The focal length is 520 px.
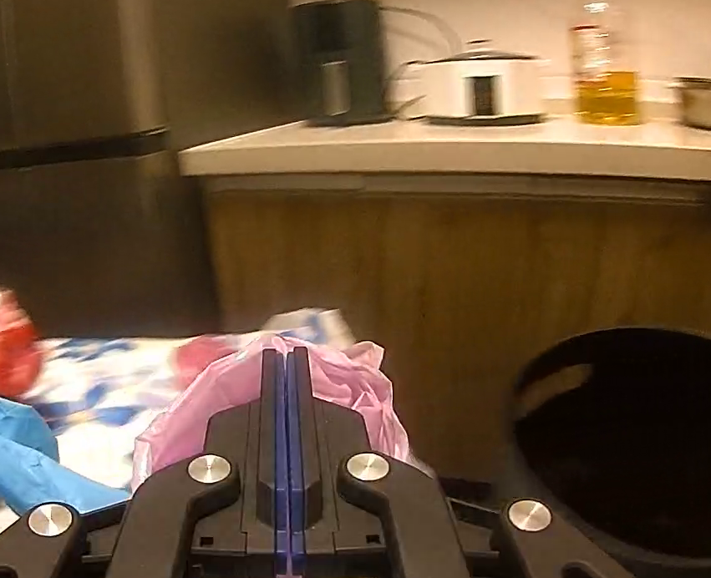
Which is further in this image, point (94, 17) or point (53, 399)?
point (94, 17)

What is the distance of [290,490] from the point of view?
0.082 meters

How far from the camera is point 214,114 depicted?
101.0cm

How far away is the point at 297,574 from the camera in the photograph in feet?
0.241

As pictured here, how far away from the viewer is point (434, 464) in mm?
1041

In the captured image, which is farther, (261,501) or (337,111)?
(337,111)

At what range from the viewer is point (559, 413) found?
36.1 centimetres

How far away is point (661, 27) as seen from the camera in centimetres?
101.4

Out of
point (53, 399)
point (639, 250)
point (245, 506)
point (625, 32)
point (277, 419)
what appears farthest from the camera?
point (625, 32)

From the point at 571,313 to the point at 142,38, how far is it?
2.888 ft

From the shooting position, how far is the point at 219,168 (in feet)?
2.991

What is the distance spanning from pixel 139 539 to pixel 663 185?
83.3 centimetres

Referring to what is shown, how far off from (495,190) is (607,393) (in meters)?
0.487

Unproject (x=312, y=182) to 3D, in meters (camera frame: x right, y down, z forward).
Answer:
(-0.073, -0.185, 0.886)

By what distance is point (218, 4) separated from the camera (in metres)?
0.969

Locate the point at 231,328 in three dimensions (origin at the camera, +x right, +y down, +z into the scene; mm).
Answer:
(-262, 87, 1081)

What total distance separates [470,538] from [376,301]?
2.798ft

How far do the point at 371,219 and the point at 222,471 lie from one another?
810 millimetres

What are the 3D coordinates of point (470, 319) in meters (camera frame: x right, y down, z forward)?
(0.201, 0.054, 0.882)

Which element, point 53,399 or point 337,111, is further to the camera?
point 337,111

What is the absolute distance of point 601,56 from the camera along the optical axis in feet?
2.999

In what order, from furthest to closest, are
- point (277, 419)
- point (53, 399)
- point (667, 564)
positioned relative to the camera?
point (53, 399), point (667, 564), point (277, 419)

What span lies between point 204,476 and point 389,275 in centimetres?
82.9
